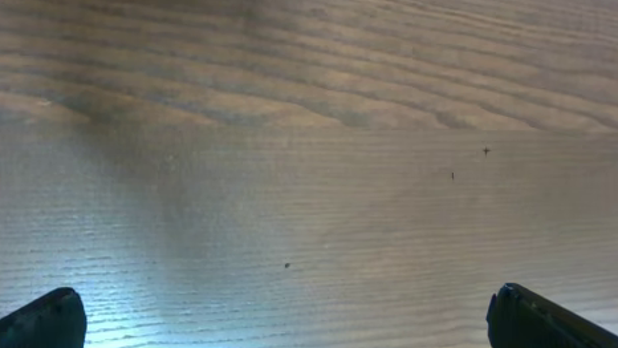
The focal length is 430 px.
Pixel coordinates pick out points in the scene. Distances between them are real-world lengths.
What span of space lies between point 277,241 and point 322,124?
0.09 metres

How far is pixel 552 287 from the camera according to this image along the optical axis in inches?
15.03

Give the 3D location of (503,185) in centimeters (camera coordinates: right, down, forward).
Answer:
(15.8, 0.9, 35.9)

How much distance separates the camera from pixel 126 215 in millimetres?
252

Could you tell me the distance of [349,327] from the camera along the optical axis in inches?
12.16

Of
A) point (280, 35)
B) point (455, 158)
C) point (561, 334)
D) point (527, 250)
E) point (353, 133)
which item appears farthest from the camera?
point (527, 250)

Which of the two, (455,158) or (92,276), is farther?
(455,158)

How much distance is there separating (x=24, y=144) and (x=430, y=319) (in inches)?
11.76

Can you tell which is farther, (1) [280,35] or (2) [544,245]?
(2) [544,245]

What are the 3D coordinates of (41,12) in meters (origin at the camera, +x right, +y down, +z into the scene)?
(-0.151, -0.091, 0.232)

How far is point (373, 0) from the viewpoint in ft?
1.02

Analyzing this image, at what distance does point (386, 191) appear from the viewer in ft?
1.04

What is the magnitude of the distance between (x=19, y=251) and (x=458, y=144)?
30.5 centimetres

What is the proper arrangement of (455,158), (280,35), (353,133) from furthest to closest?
(455,158), (353,133), (280,35)

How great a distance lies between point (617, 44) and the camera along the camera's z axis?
41.1cm

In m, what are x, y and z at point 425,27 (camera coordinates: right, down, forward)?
(0.088, -0.112, 0.329)

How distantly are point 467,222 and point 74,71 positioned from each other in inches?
11.66

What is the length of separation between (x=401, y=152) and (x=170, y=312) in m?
0.19

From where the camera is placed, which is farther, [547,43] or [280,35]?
[547,43]

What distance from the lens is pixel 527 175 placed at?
14.51 inches

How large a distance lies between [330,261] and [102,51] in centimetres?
19.8

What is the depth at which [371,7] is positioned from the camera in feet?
1.02

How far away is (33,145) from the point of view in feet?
0.76
